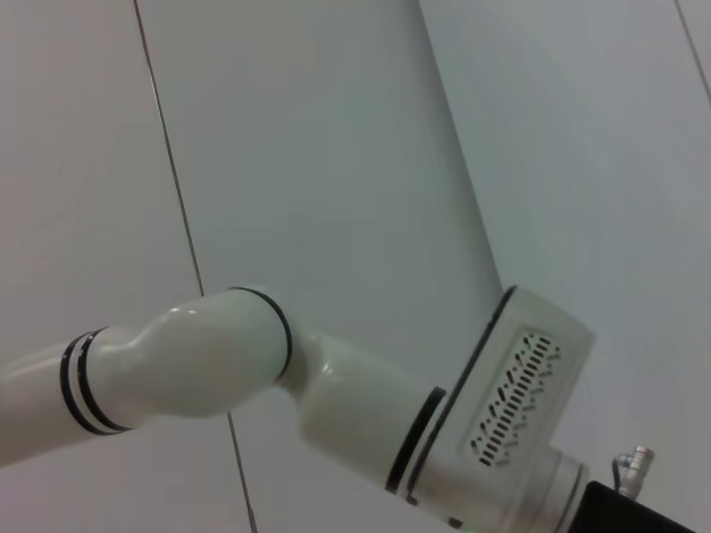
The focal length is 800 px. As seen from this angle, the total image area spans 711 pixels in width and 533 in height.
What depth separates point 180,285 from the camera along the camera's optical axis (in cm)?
97.4

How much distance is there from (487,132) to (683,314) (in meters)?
0.388

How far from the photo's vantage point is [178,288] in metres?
0.972

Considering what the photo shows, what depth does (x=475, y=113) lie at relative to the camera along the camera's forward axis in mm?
1065

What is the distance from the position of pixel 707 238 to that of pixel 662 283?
0.247ft

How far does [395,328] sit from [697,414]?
0.395 m

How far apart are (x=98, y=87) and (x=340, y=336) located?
422mm

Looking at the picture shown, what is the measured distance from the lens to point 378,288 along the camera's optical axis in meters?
1.041

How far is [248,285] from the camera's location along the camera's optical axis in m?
0.996

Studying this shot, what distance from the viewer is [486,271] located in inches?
42.78

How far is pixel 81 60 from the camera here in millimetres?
989

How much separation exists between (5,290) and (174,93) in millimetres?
308

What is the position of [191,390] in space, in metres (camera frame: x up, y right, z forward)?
(-0.069, -0.091, 0.451)

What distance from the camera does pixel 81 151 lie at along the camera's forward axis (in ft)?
3.190

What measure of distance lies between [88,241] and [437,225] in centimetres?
44.3

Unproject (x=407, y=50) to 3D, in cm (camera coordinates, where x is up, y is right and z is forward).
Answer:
(30.0, 7.2, 111.8)

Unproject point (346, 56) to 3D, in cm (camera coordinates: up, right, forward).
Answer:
(28.4, -1.2, 108.8)

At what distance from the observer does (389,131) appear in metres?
1.089
